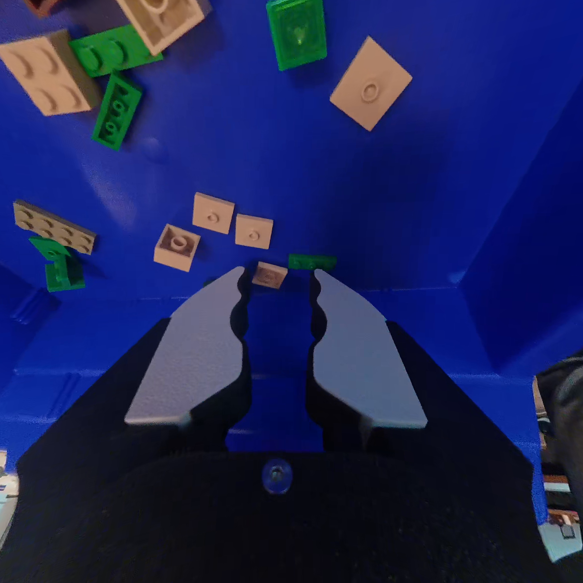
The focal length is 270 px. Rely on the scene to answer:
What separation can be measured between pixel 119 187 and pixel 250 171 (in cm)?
5.7

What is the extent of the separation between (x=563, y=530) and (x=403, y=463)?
3.43 metres

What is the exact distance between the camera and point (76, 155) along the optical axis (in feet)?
0.32

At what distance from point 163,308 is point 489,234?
0.18m

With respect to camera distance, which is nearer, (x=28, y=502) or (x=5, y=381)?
(x=28, y=502)

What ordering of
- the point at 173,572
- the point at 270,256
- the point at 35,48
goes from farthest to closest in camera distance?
the point at 270,256
the point at 35,48
the point at 173,572

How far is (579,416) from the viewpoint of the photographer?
24.96 inches

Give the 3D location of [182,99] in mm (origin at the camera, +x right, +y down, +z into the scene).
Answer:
(-34, -60, 83)

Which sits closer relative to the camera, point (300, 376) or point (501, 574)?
point (501, 574)

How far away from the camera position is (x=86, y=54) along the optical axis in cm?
7.0

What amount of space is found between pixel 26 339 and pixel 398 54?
0.786 feet

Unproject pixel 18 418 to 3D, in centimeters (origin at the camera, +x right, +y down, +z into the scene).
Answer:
(-15.5, 7.2, 14.6)

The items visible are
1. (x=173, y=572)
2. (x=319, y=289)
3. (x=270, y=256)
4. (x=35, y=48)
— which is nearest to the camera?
(x=173, y=572)

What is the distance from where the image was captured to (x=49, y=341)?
0.17 meters

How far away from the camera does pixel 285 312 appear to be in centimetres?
16.0

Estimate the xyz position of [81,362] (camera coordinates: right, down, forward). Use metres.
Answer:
(-0.128, 0.043, 0.159)

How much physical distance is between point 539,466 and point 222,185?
168 mm

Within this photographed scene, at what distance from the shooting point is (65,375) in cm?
15.7

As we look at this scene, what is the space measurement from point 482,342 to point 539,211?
0.214ft

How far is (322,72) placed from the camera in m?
0.08

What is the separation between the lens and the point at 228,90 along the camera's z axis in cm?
8.0

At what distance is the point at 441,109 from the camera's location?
8.3 centimetres

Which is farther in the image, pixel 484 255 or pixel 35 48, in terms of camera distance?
pixel 484 255
